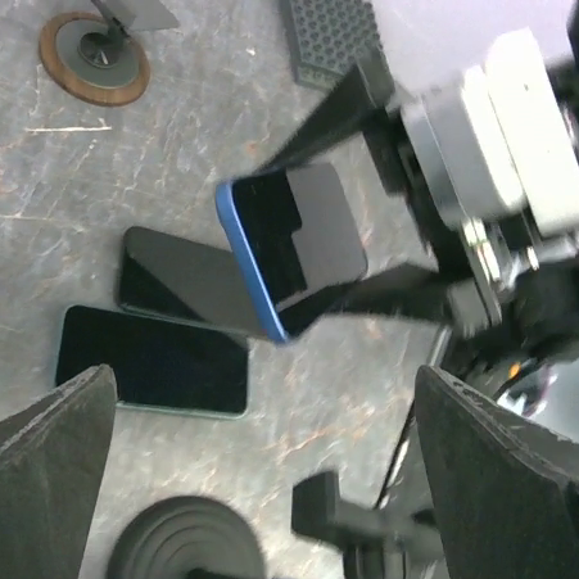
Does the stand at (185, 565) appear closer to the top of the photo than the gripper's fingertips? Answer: No
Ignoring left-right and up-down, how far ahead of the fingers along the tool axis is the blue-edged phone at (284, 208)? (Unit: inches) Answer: 4.4
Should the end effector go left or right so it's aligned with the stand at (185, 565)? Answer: left
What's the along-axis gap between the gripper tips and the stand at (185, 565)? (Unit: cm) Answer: 2.3
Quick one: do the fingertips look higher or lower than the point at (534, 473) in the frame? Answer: Higher
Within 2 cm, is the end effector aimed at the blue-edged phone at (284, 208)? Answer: No
